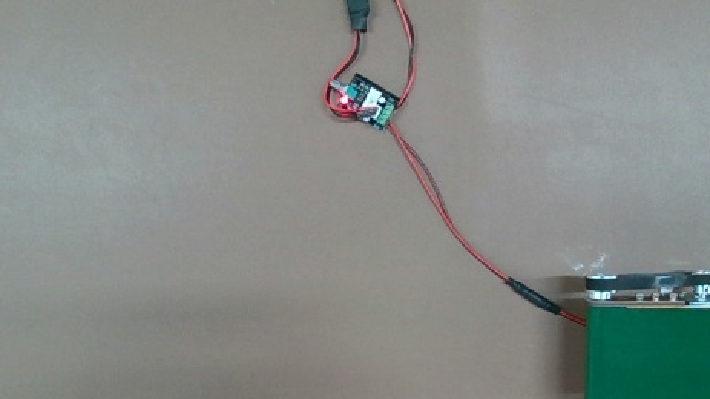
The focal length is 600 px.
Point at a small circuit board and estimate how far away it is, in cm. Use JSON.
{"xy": [370, 98], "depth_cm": 55.6}
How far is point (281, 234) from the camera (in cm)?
59.0
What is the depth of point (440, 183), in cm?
57.5
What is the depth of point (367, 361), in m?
0.60
